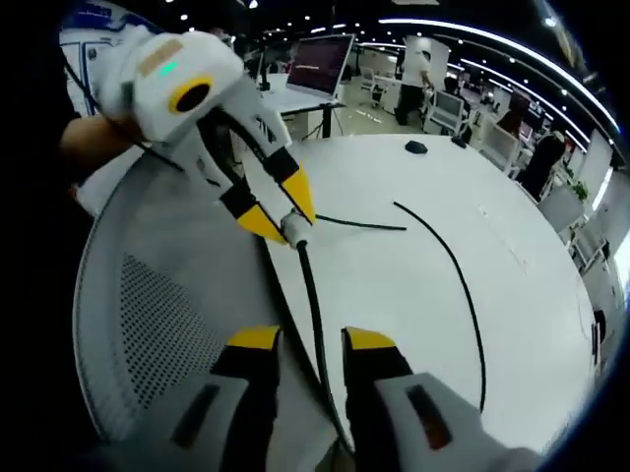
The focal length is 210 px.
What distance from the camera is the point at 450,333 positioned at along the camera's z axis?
0.839 ft

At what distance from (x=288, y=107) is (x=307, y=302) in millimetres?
503

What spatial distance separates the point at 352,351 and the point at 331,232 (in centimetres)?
31.2

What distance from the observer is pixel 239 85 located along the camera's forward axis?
10.6cm

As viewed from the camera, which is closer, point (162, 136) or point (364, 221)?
point (162, 136)

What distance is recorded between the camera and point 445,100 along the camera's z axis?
1871mm

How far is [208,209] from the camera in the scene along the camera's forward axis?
41.5 cm

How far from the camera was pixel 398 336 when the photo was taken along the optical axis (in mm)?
260

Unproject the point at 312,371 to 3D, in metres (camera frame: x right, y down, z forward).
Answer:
(-0.003, 0.175, 0.235)

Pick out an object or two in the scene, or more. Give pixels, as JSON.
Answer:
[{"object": "mesh chair", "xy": [168, 325]}]

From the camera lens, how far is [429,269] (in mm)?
336

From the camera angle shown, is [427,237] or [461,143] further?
[461,143]

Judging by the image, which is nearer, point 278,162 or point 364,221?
point 278,162

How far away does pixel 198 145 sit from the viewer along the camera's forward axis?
11.5 centimetres

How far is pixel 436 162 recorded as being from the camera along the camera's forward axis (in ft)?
2.041

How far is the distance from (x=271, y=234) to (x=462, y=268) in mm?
374

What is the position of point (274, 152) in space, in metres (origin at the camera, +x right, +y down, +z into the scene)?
(-0.030, -0.064, 0.144)

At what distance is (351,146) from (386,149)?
0.123 metres
